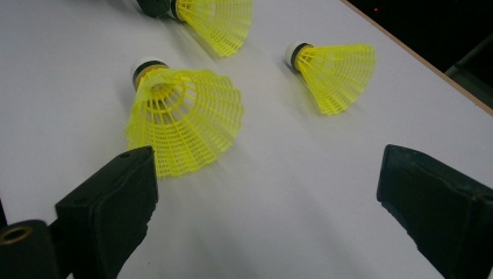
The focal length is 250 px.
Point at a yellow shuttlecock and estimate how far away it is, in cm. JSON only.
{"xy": [187, 107], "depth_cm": 17.0}
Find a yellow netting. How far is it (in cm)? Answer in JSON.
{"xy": [220, 34], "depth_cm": 23.6}
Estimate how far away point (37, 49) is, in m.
0.173
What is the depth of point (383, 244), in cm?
16.3
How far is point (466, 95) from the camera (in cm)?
39.8
